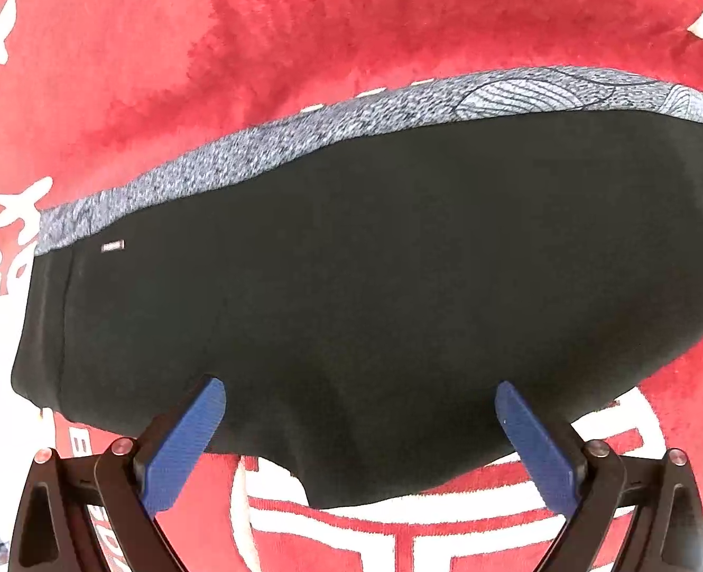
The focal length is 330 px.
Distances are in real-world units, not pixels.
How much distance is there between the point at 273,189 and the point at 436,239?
90 millimetres

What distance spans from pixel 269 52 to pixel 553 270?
0.194m

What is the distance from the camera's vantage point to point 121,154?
0.667 ft

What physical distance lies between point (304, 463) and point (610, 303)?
151 millimetres

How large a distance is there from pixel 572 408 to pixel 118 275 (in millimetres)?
258

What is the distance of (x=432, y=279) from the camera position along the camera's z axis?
13.5 cm

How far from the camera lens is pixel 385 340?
0.429ft

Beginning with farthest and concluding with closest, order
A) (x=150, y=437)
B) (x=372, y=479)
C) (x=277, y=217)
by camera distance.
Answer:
(x=277, y=217) → (x=372, y=479) → (x=150, y=437)

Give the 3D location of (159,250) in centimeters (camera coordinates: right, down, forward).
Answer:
(-11.5, -2.1, 17.0)

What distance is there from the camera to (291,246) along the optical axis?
15.3 cm

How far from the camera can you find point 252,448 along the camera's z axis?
126mm

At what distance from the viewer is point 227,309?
14.9cm

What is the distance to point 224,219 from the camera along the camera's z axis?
0.167 m

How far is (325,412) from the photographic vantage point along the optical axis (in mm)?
126

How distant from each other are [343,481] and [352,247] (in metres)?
0.103

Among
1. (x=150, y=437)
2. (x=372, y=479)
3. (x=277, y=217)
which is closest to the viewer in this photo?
(x=150, y=437)

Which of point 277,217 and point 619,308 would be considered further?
point 277,217

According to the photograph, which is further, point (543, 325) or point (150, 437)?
point (543, 325)

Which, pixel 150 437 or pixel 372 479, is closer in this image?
pixel 150 437

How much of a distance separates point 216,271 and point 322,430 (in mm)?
93

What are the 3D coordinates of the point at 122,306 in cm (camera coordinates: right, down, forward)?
(-13.9, 1.3, 16.2)

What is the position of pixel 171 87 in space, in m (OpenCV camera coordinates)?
(-0.119, -0.130, 0.160)

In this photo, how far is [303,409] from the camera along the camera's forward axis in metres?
0.128
